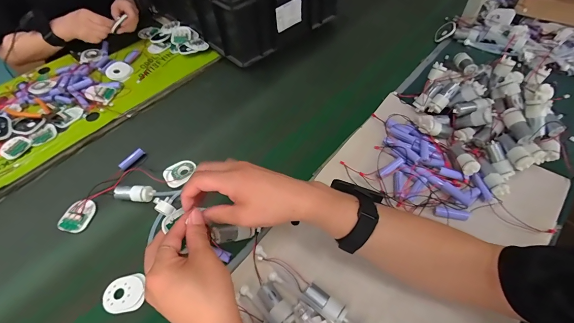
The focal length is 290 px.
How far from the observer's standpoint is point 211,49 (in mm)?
773

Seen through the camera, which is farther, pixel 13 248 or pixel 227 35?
pixel 227 35

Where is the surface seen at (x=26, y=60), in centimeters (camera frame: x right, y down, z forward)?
(-72.7, -28.1, 81.0)

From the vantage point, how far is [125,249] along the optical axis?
48.5cm

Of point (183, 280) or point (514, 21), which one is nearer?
point (183, 280)

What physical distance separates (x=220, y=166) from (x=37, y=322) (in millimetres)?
386

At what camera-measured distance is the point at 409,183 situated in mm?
499

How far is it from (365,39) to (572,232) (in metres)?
0.835

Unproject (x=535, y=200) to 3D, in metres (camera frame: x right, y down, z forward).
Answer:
(0.399, 0.062, 0.466)

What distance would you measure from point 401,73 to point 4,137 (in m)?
1.129

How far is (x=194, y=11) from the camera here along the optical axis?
0.745 metres

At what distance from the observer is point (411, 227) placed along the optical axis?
34.7 centimetres

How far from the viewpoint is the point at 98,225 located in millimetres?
490

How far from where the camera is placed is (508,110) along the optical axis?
49.2cm

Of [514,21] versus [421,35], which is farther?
[421,35]

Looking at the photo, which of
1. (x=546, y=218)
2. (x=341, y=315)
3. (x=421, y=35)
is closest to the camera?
(x=341, y=315)

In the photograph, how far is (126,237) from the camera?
49.1cm

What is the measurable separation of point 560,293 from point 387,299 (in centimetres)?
18.4

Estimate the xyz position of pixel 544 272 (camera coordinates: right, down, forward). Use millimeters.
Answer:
(252, 109, 285)

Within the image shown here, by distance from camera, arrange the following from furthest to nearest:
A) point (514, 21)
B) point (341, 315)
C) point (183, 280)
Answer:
point (514, 21) > point (341, 315) > point (183, 280)

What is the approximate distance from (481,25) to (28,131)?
1.056 m

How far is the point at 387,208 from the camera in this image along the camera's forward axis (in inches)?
14.45

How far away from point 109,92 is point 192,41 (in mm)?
241
